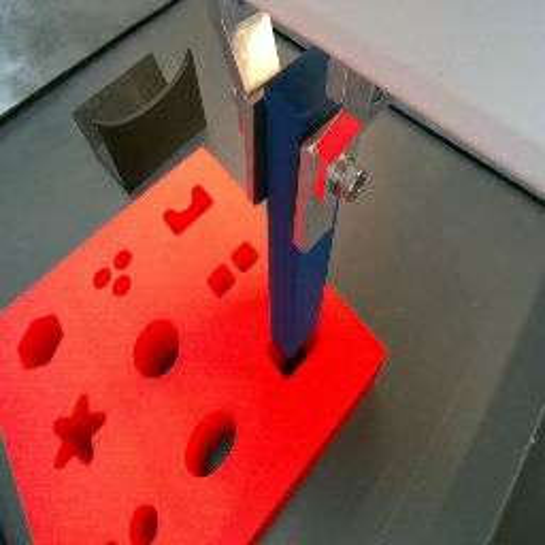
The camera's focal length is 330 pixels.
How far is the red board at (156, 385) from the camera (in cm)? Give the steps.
Physical size ~ 23.2 cm
Edges: (54, 270), (272, 515)
Size in pixels = sqrt((272 - 54)**2 + (515 - 270)**2) = 328 px
Depth = focal length * physical size / size in pixels = 330 * 23.2 / 328 = 23.3 cm
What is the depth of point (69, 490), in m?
0.212
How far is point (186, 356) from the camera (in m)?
0.244
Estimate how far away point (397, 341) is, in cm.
28.8
